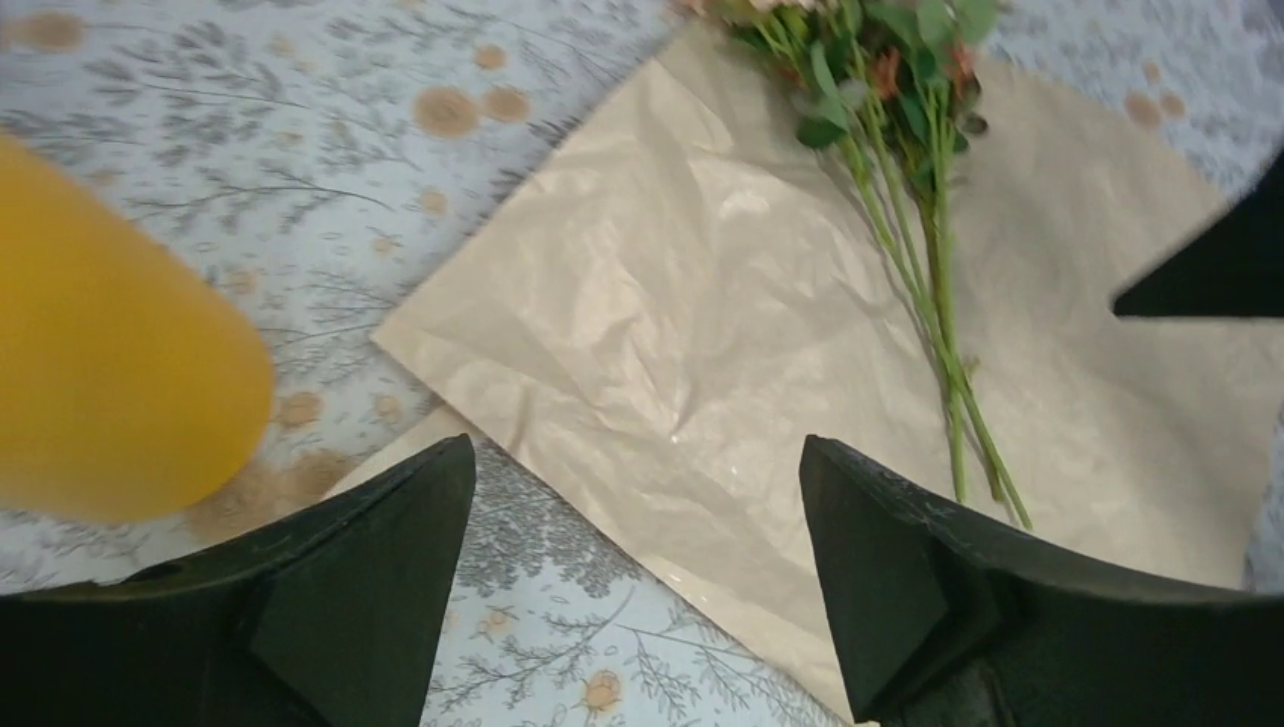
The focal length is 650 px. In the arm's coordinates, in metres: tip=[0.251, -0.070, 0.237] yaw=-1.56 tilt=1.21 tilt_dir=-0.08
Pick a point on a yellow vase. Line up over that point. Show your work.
Yellow vase: at (135, 362)
Going straight down, the gripper lands at: (544, 534)
Offset right in the picture ≈ -0.158 m
Offset up in the picture ≈ 0.045 m
Picture right, in the arm's axes = (cos(yaw), sin(yaw)) = (cos(-1.56), sin(-1.56)) = (0.011, -1.000)
Picture up, in the arm's axes = (-sin(yaw), cos(yaw)) = (1.000, 0.011)
Move = offset right × picture right + offset up × picture up = -0.158 × (0.011, -1.000) + 0.045 × (1.000, 0.011) = (0.043, 0.158) m
Target = tip + move = (0.251, -0.070) + (0.043, 0.158) = (0.294, 0.088) m
Distance to move = √(0.043² + 0.158²) = 0.164 m
Already lined up (within 0.02 m)? 0.164 ≥ 0.02, so no
